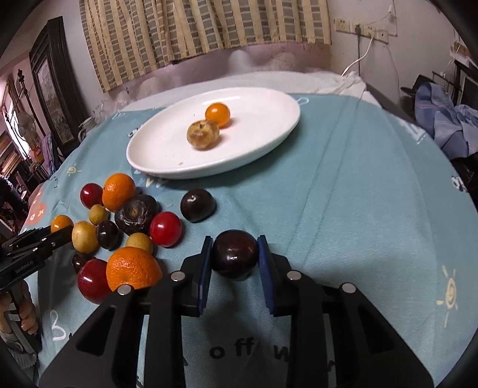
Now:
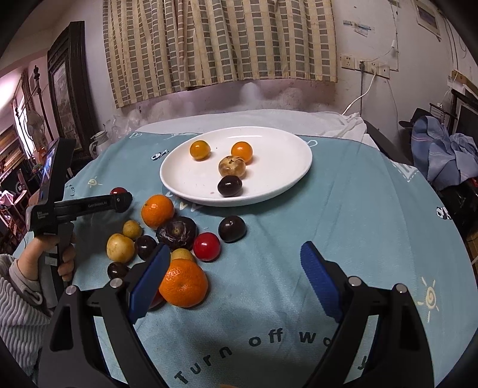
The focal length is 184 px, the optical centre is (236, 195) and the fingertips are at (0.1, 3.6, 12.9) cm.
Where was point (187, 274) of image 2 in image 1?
[130, 267]
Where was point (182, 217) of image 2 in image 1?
[144, 195]
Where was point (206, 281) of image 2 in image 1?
[160, 273]
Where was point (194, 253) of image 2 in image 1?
[152, 238]
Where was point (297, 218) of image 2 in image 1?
[282, 186]
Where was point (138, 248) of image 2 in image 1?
[98, 235]
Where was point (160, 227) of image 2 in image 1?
[119, 210]
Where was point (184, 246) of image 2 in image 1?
[141, 229]
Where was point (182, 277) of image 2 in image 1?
[126, 270]
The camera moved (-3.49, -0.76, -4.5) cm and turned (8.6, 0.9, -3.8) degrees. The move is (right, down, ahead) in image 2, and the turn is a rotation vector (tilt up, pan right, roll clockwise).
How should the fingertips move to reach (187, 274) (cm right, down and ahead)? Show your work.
In image 1: (130, 267)
Lens distortion: too large to triangulate
Depth by eye ≈ 13.9 cm
Right of the camera ≈ -4.1 cm
Down from the camera ≈ 6.6 cm
From the fingertips = (right, down, depth) − fingertips = (-4.1, 6.6, 13.9) − (0.1, 3.6, 12.9) = (-4.2, 3.0, 1.0) cm
Between the fingers? no
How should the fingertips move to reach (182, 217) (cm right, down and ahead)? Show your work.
In image 1: (144, 195)
Lens distortion: too large to triangulate
Depth by eye ≈ 21.3 cm
Right of the camera ≈ -6.5 cm
Down from the camera ≈ 2.6 cm
From the fingertips = (right, down, depth) − fingertips = (-6.5, 2.6, 21.3) − (0.1, 3.6, 12.9) = (-6.6, -1.0, 8.4) cm
Between the fingers? no
